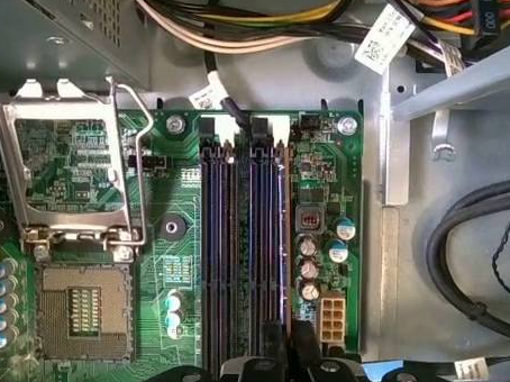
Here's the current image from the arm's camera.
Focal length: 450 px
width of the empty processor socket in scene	0.039 m
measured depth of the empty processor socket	0.191 m
